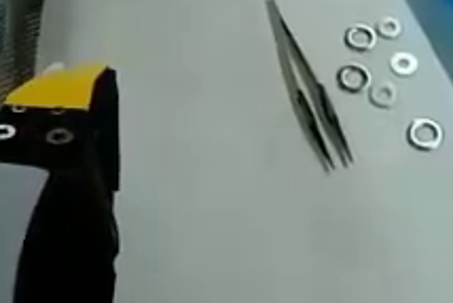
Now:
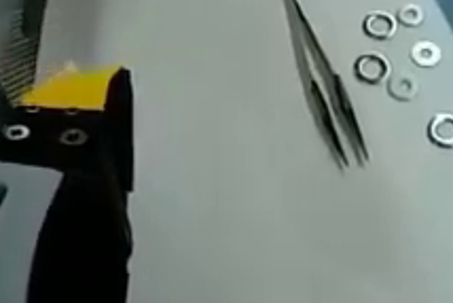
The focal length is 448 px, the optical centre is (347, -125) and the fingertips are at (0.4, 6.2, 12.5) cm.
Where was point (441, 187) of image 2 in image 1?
[420, 189]
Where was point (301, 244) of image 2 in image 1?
[291, 242]
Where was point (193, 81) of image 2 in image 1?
[182, 91]
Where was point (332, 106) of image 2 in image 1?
[317, 113]
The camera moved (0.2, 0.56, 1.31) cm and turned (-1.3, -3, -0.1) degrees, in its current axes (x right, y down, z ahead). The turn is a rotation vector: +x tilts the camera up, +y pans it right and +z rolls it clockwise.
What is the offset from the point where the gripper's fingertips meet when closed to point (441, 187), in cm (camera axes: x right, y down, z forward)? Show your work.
Same point in image 1: (420, 189)
Lens distortion: too large to triangulate
Estimated depth ≈ 16.4 cm
Right of the camera ≈ 4.3 cm
Down from the camera ≈ 14.1 cm
Offset = (right, down, depth) − fingertips = (4.3, 14.1, 16.4) − (0.4, 6.2, 12.5) = (3.9, 7.9, 3.9) cm
Between the fingers? no
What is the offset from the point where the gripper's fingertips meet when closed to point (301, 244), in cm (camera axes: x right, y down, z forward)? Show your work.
Same point in image 1: (291, 242)
Lens distortion: too large to triangulate
Estimated depth ≈ 14.1 cm
Right of the camera ≈ -1.9 cm
Down from the camera ≈ 15.6 cm
Offset = (right, down, depth) − fingertips = (-1.9, 15.6, 14.1) − (0.4, 6.2, 12.5) = (-2.3, 9.4, 1.6) cm
Between the fingers? no
